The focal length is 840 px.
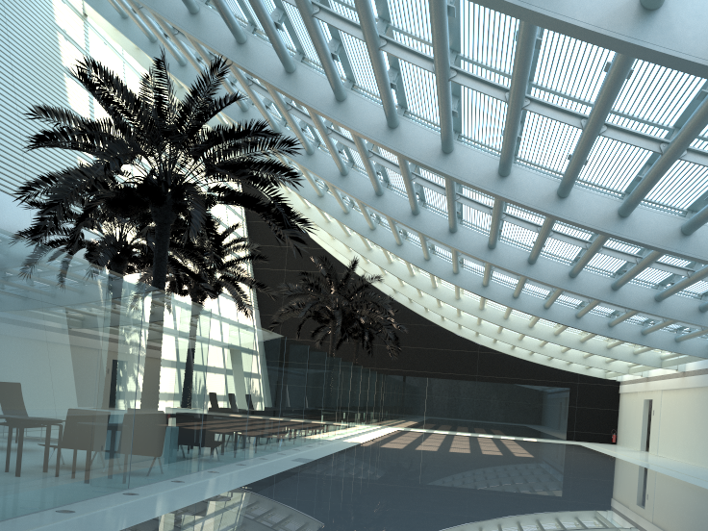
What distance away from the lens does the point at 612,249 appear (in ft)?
52.4

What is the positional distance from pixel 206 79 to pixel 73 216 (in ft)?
23.1

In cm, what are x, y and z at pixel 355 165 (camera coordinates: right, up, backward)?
(3, 230, -2032)

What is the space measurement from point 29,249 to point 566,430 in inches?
1439

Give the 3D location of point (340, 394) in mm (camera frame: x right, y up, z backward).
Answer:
(-467, -4314, -27724)

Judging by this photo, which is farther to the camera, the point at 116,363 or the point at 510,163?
the point at 510,163

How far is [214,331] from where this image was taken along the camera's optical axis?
1381cm

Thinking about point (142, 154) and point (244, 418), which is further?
point (244, 418)

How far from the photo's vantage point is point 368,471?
16.1 meters

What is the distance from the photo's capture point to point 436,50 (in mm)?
9764

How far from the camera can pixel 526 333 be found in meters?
30.8

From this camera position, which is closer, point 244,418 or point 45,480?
point 45,480

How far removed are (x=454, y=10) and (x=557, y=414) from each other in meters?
34.7

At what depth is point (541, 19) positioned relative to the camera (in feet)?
24.0

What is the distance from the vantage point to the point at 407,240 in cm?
2572

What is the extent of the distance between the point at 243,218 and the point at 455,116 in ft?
113

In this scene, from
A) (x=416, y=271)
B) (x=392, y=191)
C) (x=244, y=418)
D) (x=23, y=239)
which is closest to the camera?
(x=23, y=239)

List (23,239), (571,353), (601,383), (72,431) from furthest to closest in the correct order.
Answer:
(601,383), (571,353), (72,431), (23,239)

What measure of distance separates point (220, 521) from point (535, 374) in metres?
35.9

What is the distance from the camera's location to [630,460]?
28.0m

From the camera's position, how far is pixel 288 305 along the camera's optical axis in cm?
3305

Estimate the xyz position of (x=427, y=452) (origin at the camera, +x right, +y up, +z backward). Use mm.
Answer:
(2133, -5393, -23787)

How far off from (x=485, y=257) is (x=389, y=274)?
61.7 ft
